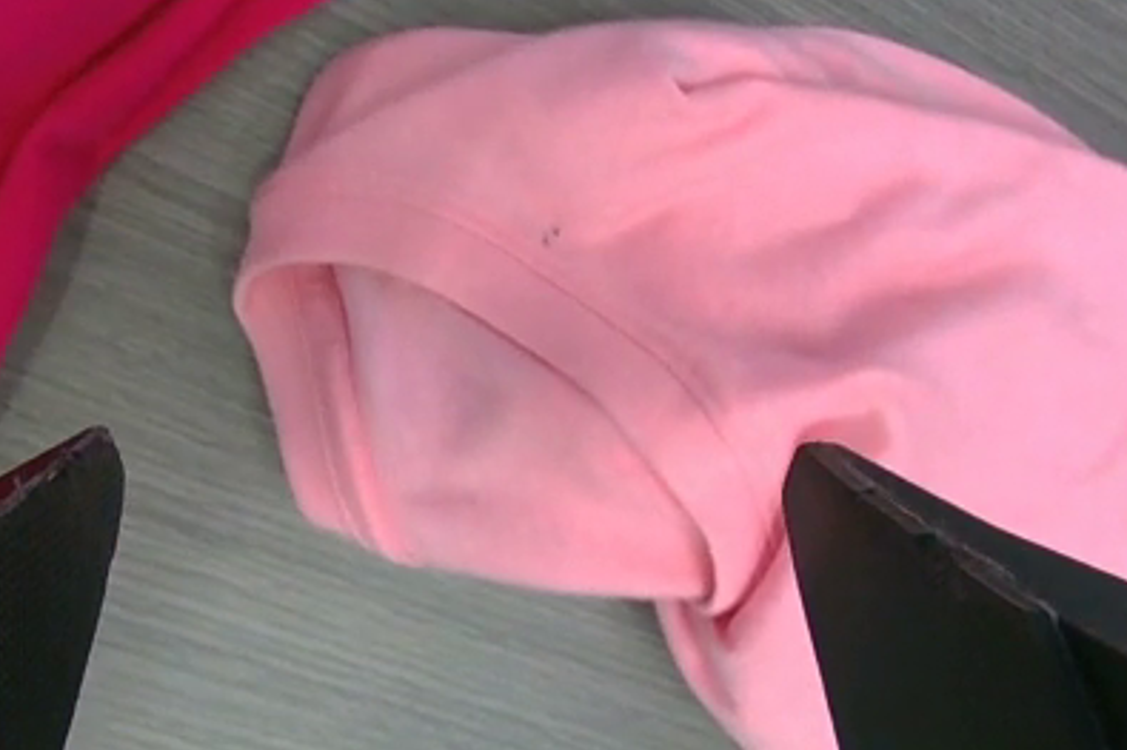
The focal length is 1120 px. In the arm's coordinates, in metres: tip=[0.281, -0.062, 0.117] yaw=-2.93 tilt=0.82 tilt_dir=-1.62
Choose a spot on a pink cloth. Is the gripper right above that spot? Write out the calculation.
Pink cloth: at (563, 280)
Going straight down, the gripper lands at: (354, 382)
Offset right in the image ≈ 0.041 m
Offset up in the image ≈ 0.021 m
Image right, in the arm's axes = (cos(yaw), sin(yaw)) = (cos(-2.93), sin(-2.93)) = (-0.978, -0.210)
Image up, in the arm's axes = (-sin(yaw), cos(yaw)) = (0.210, -0.978)
Move = offset right · image right + offset up · image up = 0.041 · (-0.978, -0.210) + 0.021 · (0.210, -0.978) = (-0.036, -0.029) m
New position = tip + move = (0.281, -0.062) + (-0.036, -0.029) = (0.245, -0.091) m
Distance to move = √((-0.036)² + (-0.029)²) = 0.046 m
Lined up (within 0.02 m)? 0.046 ≥ 0.02, so no
